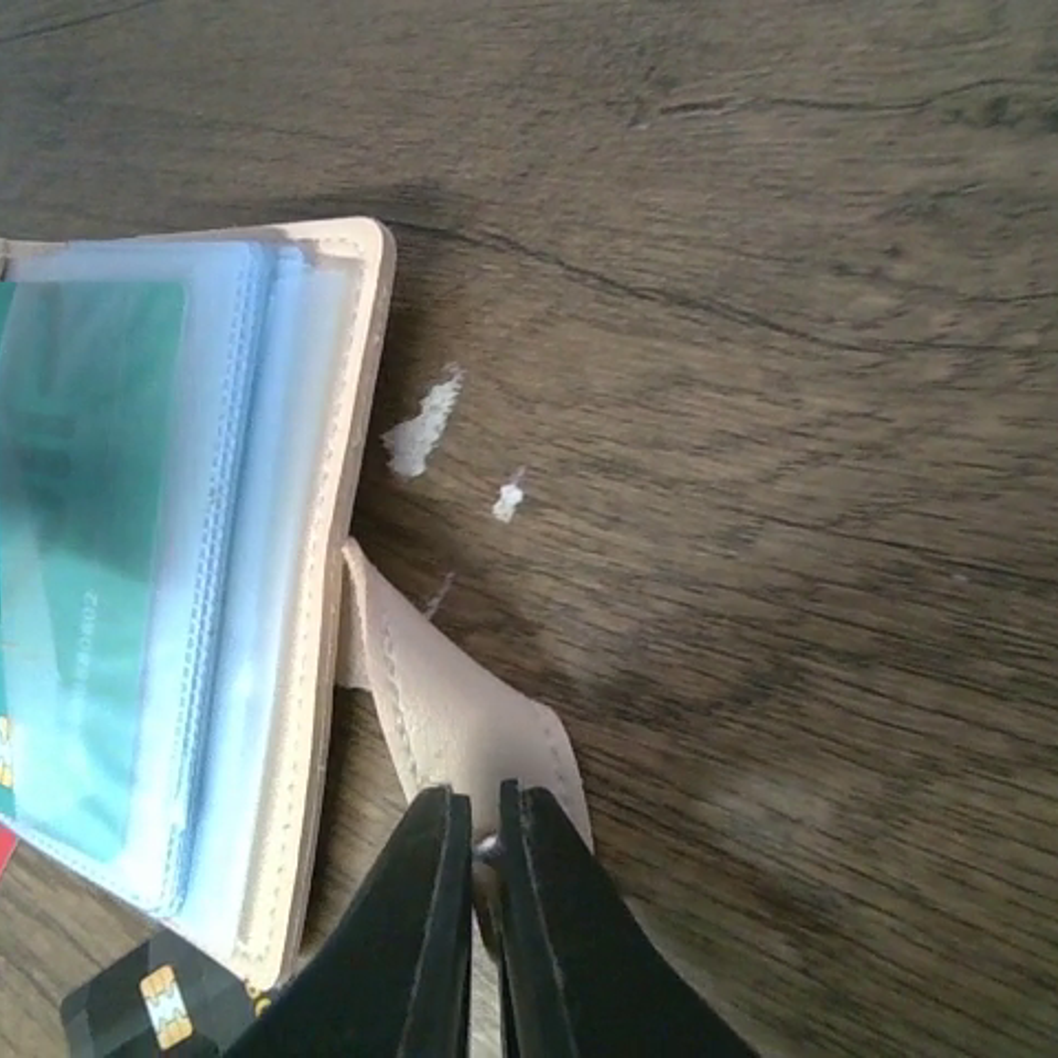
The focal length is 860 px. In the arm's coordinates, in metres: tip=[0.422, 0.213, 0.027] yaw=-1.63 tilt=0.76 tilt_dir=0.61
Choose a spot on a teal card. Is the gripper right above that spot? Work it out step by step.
Teal card: at (60, 419)
Spot straight below the gripper: (483, 839)
Error right in the picture ≈ -0.070 m
Error up in the picture ≈ 0.056 m
Picture right, in the arm's axes = (cos(yaw), sin(yaw)) = (cos(-1.63), sin(-1.63)) = (-0.059, -0.998)
Picture up, in the arm's axes = (-sin(yaw), cos(yaw)) = (0.998, -0.059)
Move = error right · picture right + error up · picture up = -0.070 · (-0.059, -0.998) + 0.056 · (0.998, -0.059) = (0.060, 0.067) m
Target = tip + move = (0.422, 0.213) + (0.060, 0.067) = (0.482, 0.280) m
Length of the move = √(0.060² + 0.067²) = 0.090 m
Lined up (within 0.02 m)? 0.090 ≥ 0.02, so no
